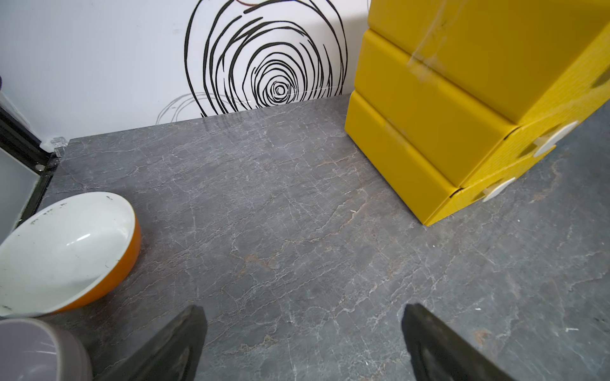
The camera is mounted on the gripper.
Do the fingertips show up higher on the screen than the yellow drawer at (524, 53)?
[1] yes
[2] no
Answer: 2
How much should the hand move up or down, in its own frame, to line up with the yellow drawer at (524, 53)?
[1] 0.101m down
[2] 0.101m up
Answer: 2
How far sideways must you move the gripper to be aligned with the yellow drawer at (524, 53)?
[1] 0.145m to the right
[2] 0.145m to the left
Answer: 1
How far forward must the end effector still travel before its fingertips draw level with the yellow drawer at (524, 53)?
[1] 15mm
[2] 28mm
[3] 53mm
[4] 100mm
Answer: 4
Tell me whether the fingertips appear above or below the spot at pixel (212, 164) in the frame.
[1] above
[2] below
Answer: 2
